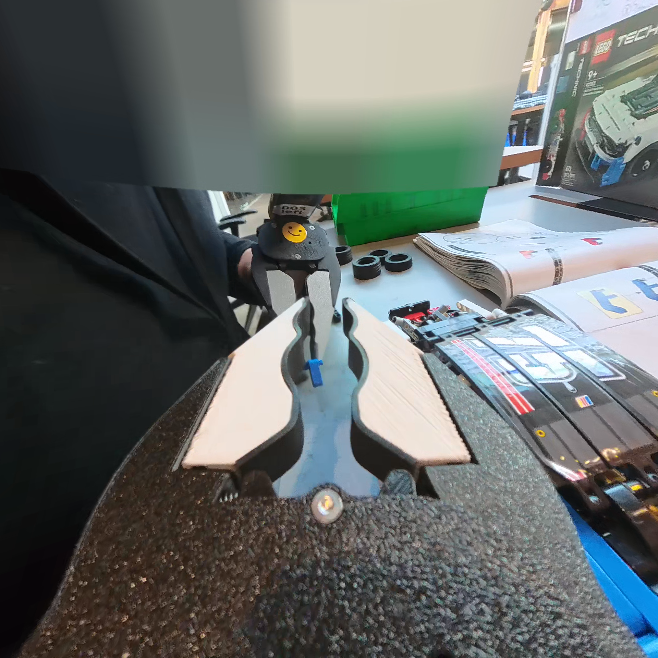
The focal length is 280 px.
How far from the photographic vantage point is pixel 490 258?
1.015 ft

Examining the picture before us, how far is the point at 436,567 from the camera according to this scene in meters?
0.044

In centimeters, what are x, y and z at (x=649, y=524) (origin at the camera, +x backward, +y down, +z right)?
(-9.3, 6.6, 10.8)

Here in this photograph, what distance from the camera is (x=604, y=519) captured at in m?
0.101

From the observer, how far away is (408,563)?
0.045 m

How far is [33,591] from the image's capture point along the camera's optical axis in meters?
0.146

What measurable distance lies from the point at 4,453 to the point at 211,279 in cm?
18.7

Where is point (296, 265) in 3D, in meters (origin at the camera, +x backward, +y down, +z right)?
(-0.288, -0.067, -0.034)

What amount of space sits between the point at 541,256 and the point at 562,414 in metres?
0.245

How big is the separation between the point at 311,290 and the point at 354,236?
318 mm

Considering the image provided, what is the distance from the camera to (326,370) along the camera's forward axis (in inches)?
10.59

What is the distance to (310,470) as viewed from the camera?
0.618 feet

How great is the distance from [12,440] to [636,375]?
28.1 centimetres

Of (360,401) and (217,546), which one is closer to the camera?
(217,546)

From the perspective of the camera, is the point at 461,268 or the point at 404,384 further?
the point at 461,268

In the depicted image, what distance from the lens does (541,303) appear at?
245 millimetres

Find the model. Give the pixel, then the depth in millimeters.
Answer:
(534, 374), 135 millimeters

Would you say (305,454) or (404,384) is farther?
(305,454)
